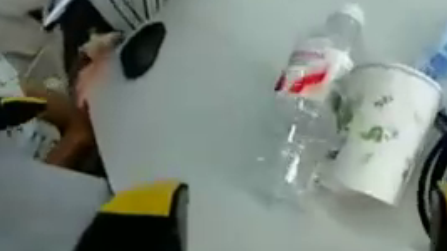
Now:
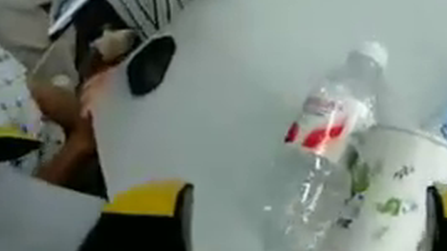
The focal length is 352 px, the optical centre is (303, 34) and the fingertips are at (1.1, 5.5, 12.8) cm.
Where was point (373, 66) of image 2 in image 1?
[352, 24]
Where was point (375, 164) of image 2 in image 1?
[357, 97]
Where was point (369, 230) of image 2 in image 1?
[354, 157]
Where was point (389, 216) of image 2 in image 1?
[373, 143]
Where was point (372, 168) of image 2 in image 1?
[354, 100]
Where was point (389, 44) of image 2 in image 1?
[366, 6]
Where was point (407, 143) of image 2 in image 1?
[384, 76]
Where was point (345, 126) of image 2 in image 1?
[328, 72]
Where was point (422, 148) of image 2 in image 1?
[398, 79]
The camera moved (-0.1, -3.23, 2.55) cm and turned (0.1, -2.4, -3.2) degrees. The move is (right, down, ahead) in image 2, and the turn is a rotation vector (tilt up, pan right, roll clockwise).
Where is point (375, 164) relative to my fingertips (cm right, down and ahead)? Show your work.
In image 1: (357, 97)
Lens distortion: too large to triangulate
Estimated depth ≈ 19.1 cm
Right of the camera ≈ 4.2 cm
Down from the camera ≈ 7.5 cm
Offset = (right, down, depth) - fingertips = (4.2, 7.5, 19.1) - (1.1, 5.5, 12.8) = (3.1, 2.0, 6.3) cm
Between the fingers? no
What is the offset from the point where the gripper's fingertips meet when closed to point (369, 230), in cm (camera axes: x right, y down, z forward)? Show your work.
In image 1: (354, 157)
Lens distortion: too large to triangulate
Estimated depth ≈ 16.7 cm
Right of the camera ≈ 3.6 cm
Down from the camera ≈ 10.6 cm
Offset = (right, down, depth) - fingertips = (3.6, 10.6, 16.7) - (1.1, 5.5, 12.8) = (2.5, 5.1, 3.9) cm
Between the fingers? no
